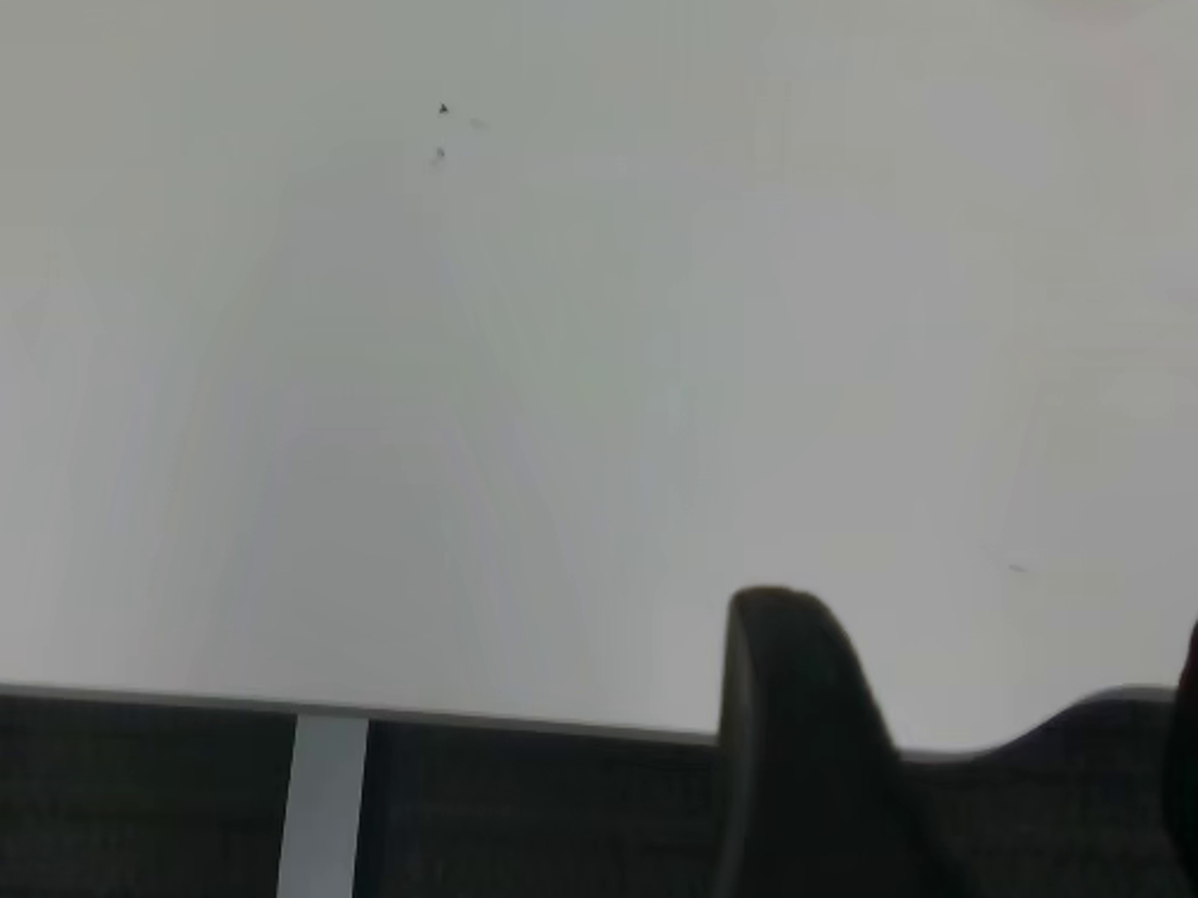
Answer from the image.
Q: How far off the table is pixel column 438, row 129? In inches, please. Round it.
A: Measured up from the table, pixel column 438, row 129 is at 0 in.
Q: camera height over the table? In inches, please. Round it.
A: The camera is 19 in above the table.
